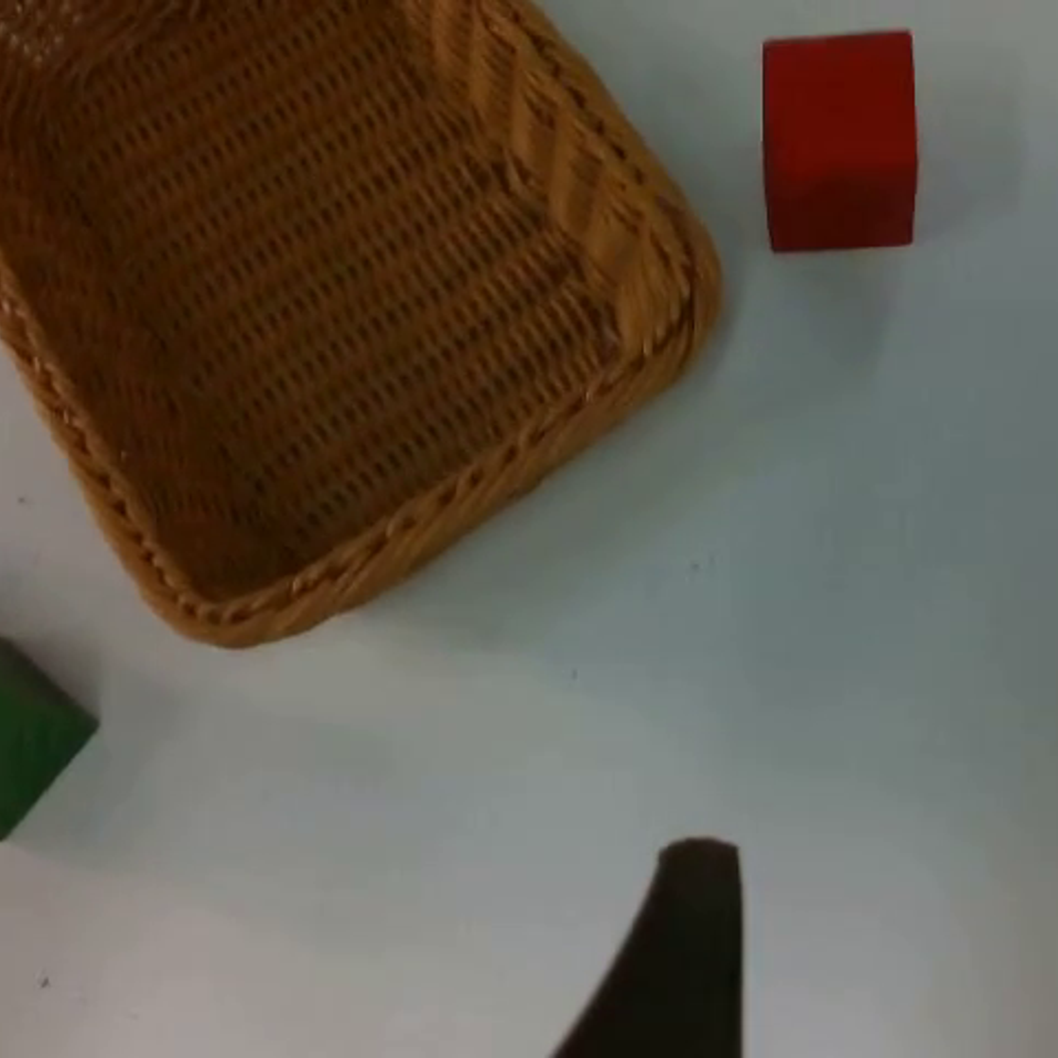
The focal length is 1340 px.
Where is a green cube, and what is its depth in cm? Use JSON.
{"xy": [45, 728], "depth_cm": 43.1}
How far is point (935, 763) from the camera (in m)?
0.412
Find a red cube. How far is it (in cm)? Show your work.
Location: (838, 93)
Edge pixels: (765, 145), (915, 138)
Span in pixels = √((915 - 765)² + (145 - 138)²) = 150 px
Physical span ≈ 4.6 cm
Depth = focal length · physical span / span in pixels = 1340 · 4.6 / 150 = 41.1 cm
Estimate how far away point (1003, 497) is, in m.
0.434
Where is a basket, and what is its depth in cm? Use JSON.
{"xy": [347, 263], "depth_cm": 47.5}
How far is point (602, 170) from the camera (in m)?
0.416
